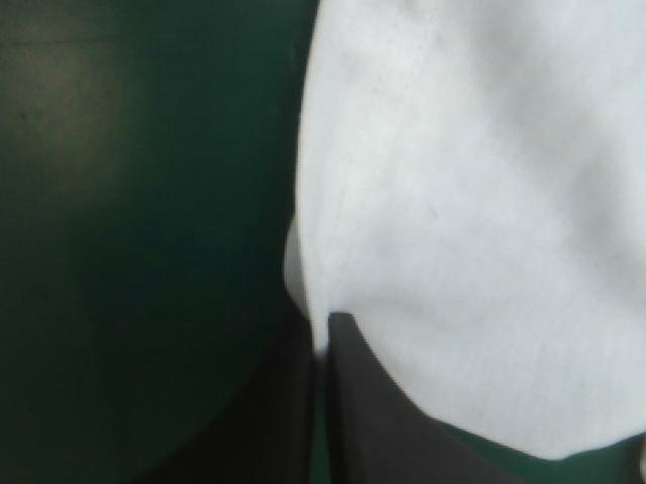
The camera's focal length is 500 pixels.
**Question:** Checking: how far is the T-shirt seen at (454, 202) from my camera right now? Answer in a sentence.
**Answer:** By my estimate, the T-shirt seen at (454, 202) is 11.6 cm from the camera.

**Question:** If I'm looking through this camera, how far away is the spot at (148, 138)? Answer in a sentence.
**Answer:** The distance between the lens and the spot at (148, 138) is 10.0 cm.

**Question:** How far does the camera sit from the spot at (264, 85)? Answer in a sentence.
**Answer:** The estimated depth of the spot at (264, 85) from the camera is 9.8 cm.

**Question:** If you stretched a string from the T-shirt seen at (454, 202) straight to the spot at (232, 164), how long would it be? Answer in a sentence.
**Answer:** Measured in 3D, the distance from the T-shirt seen at (454, 202) to the spot at (232, 164) is 5.2 cm.

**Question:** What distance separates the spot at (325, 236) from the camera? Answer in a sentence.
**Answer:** The z-distance from the camera to the spot at (325, 236) is 11.2 cm.

